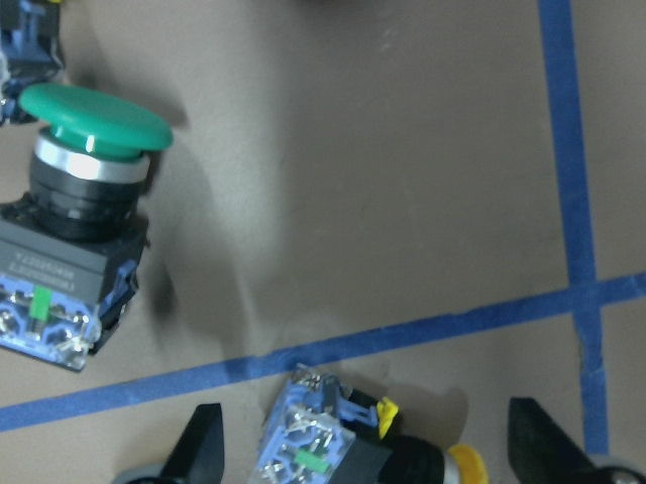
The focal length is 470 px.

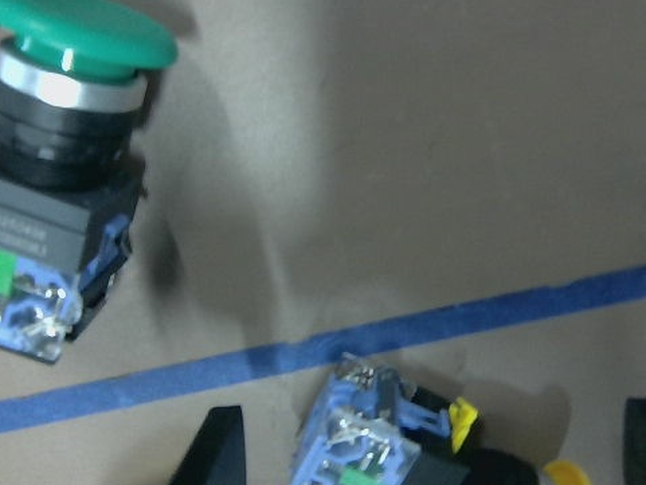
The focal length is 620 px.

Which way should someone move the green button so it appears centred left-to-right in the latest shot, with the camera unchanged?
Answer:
right
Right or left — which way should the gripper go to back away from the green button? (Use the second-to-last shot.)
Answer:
right
